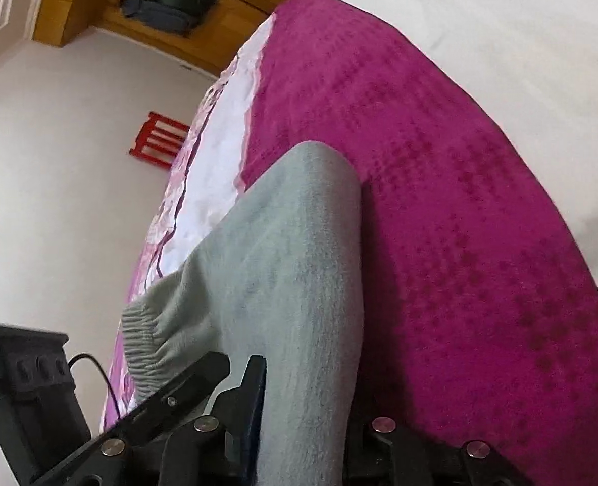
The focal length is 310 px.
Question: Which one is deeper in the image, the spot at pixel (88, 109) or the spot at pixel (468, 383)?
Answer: I think the spot at pixel (88, 109).

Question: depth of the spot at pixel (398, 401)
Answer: Its depth is about 8.1 cm.

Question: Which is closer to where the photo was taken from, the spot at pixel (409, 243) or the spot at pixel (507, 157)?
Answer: Looks like the spot at pixel (507, 157).

